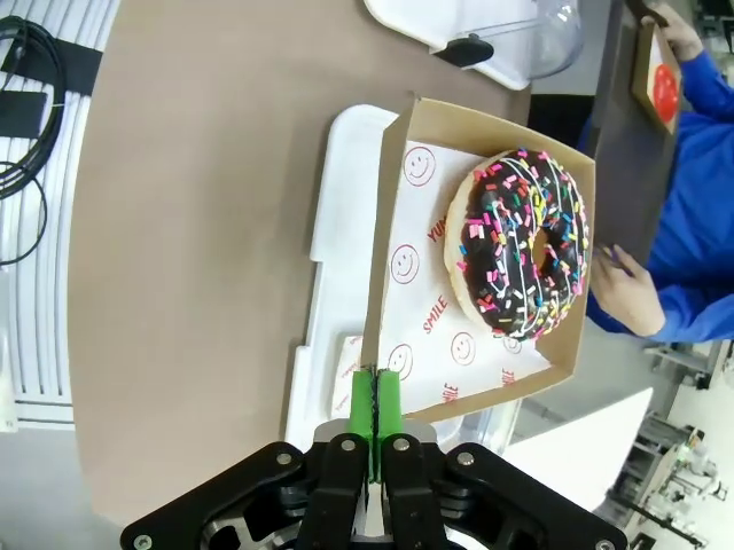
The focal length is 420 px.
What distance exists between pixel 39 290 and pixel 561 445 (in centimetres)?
120.7

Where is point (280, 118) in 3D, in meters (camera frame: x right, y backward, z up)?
(-0.092, -0.408, 0.174)

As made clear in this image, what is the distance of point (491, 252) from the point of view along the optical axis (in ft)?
0.538

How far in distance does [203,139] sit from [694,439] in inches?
237.09

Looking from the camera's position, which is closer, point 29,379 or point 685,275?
point 29,379

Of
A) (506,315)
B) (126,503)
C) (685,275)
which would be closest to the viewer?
(506,315)

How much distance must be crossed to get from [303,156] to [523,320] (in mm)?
331

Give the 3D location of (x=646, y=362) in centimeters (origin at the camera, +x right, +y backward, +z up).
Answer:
(300.4, -374.2, -84.8)

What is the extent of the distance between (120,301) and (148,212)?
0.094 m

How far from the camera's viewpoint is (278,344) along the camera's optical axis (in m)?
0.468

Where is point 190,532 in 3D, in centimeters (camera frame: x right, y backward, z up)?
(-3.7, -7.1, -5.2)

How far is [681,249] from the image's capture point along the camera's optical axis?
56.1cm

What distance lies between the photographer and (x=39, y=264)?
421 mm

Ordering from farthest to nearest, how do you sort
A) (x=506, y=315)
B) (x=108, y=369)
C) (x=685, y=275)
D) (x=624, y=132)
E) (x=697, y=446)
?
(x=697, y=446)
(x=685, y=275)
(x=624, y=132)
(x=108, y=369)
(x=506, y=315)

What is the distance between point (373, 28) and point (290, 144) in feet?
0.594

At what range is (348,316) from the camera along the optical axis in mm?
499

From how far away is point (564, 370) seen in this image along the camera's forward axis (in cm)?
21.8

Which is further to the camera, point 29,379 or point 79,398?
point 29,379

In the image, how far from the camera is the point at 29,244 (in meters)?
0.406

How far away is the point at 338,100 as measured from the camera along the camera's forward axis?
43.6 cm

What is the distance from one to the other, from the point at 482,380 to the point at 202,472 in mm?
412

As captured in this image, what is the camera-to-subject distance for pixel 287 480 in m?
0.093
